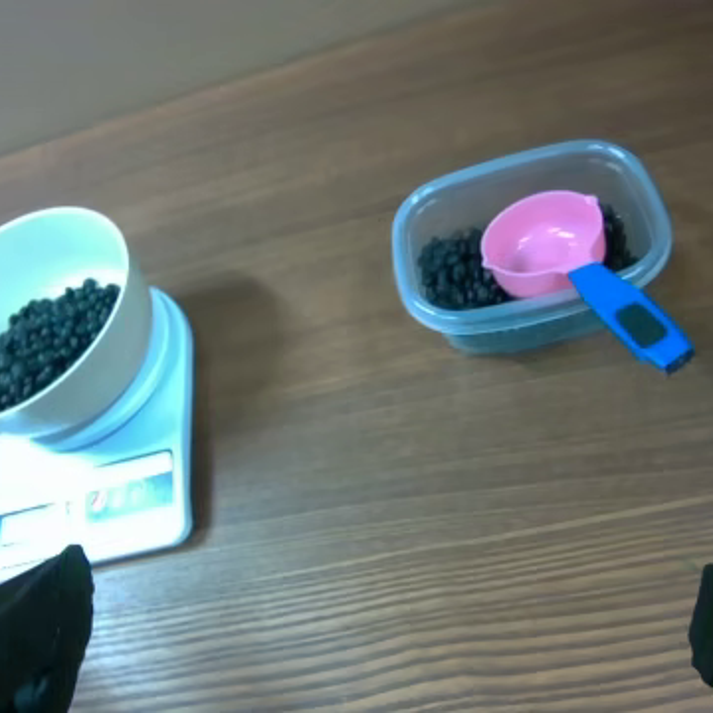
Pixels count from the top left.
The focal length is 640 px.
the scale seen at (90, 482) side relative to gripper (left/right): left
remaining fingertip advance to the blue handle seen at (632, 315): 23 cm
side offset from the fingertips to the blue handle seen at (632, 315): right: 11 cm
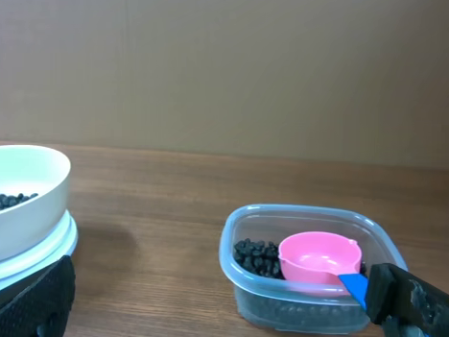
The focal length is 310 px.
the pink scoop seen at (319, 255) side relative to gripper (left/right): right
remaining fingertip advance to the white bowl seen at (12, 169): 27 cm
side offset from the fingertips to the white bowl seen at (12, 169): left: 27 cm
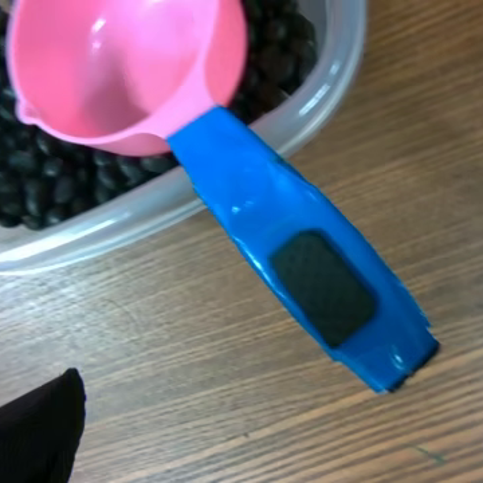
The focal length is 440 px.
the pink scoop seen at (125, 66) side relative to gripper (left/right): left
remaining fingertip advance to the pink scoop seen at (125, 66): 9 cm
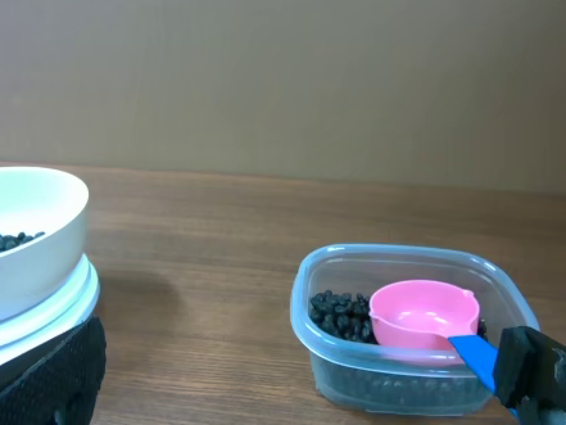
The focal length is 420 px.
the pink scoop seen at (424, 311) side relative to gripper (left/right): right
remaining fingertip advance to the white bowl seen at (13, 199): 27 cm
